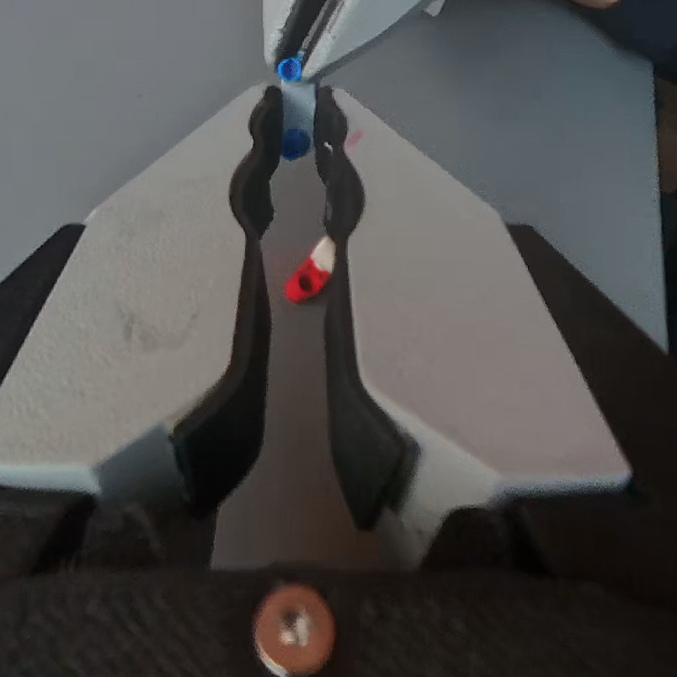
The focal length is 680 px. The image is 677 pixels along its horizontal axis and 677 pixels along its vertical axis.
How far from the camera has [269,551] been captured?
16.9cm

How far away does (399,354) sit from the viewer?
0.080 metres

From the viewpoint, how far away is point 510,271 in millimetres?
89

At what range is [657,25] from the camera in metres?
0.279

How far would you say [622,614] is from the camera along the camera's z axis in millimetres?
60

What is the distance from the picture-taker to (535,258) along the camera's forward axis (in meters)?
0.091

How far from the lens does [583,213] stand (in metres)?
0.250

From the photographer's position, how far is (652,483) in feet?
0.234

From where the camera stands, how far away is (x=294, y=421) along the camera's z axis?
17.9 centimetres
